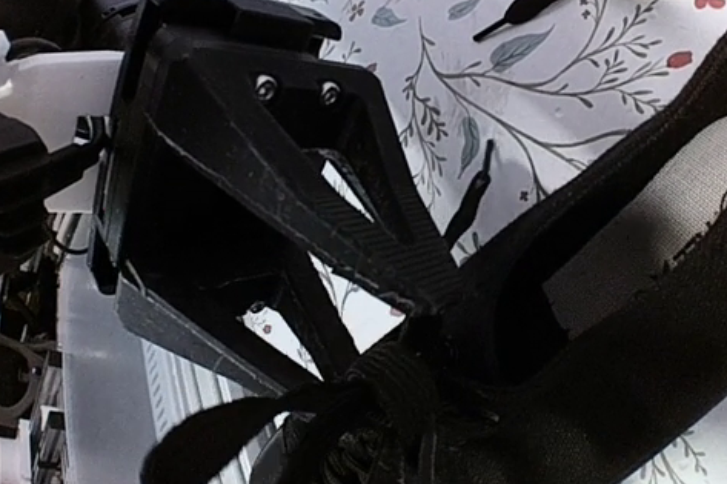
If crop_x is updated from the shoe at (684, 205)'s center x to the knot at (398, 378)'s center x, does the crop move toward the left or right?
Left.
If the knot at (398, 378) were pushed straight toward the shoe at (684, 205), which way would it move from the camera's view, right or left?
Right.
